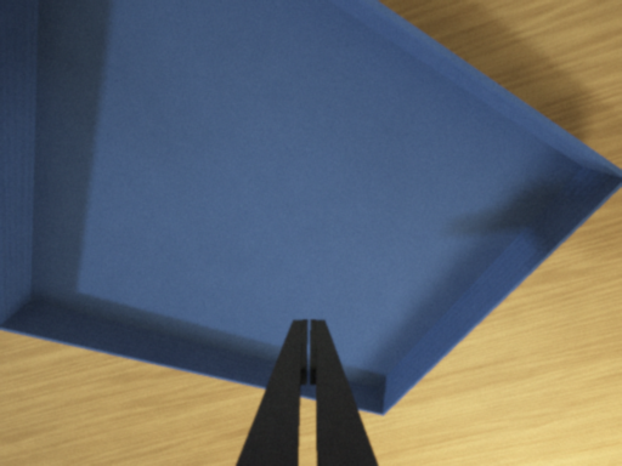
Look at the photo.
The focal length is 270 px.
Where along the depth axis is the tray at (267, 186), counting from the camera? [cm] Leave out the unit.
14.9
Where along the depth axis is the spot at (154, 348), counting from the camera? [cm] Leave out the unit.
18.5
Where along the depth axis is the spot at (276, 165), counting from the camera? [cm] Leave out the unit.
14.3
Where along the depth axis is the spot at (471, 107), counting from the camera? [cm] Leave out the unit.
13.5
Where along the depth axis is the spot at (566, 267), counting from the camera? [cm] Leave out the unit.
19.3
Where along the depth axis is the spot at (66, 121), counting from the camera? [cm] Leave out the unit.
12.8
